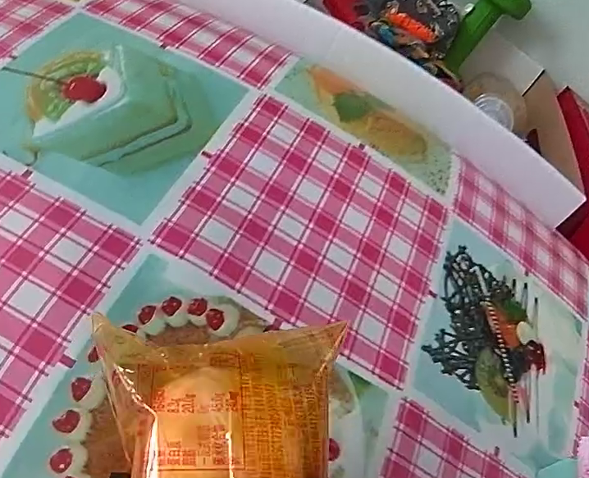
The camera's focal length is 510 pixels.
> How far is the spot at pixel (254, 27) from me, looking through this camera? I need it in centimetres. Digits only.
34.9
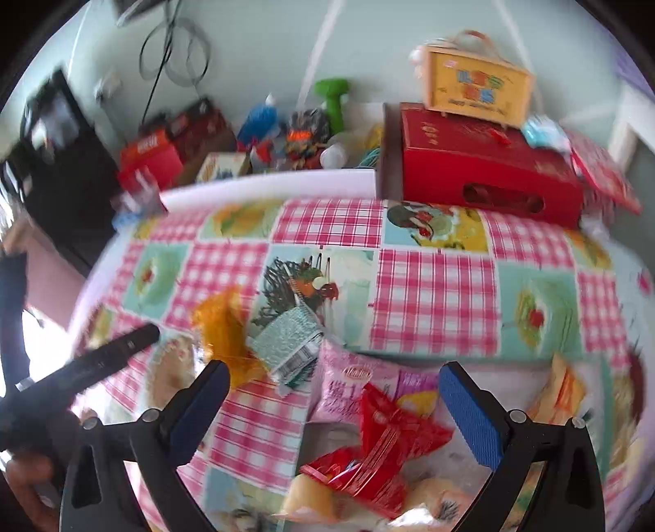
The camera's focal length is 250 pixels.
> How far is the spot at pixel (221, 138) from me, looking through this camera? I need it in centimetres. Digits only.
52.7
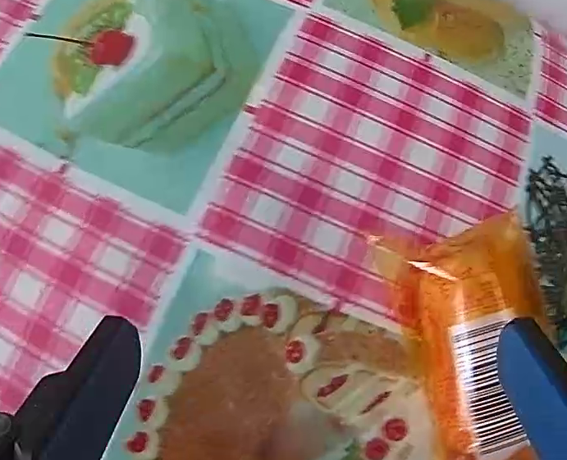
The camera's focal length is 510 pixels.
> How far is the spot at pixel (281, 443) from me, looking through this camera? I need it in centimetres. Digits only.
16.4
